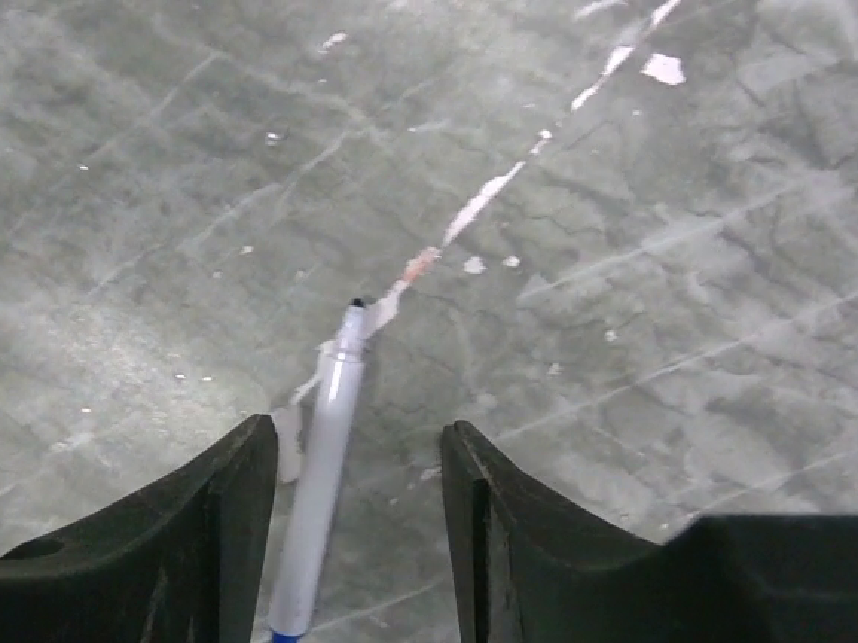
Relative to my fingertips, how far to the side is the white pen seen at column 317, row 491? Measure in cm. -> The side offset from the fingertips to the white pen seen at column 317, row 491 works out to 1.0 centimeters left.
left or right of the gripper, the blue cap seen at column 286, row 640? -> For alignment with the blue cap seen at column 286, row 640, the direction of travel is left.
